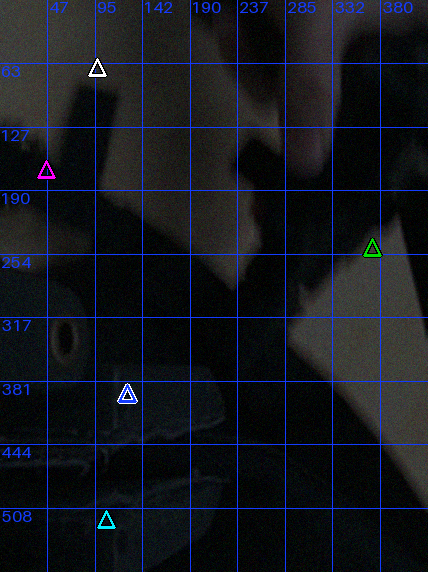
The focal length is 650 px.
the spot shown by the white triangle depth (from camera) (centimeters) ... 27.2
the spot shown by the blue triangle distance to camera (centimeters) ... 7.9
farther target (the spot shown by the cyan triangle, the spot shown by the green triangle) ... spot shown by the green triangle
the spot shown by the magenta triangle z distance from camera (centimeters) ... 23.7
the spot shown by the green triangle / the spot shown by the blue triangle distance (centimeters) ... 39.1
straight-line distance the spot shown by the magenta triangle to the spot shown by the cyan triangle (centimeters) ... 18.2
